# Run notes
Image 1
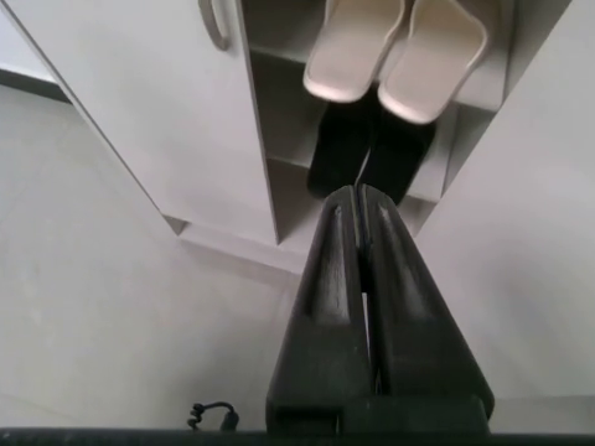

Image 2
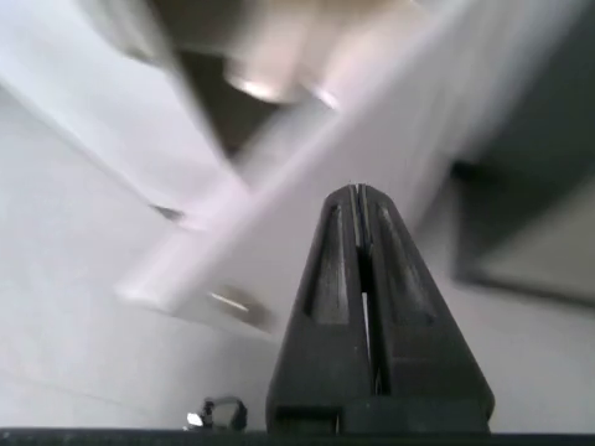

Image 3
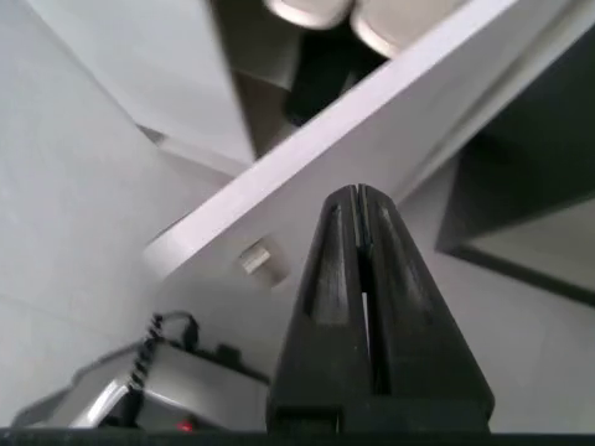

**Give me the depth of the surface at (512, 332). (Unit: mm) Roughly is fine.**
984 mm

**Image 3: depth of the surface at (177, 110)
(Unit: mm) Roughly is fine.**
760 mm

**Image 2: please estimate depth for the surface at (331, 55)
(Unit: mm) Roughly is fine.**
433 mm

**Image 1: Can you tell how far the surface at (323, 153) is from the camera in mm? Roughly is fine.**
626 mm

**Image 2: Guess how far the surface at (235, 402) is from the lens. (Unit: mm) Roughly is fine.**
963 mm

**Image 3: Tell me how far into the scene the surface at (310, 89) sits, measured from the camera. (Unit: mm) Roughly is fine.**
588 mm

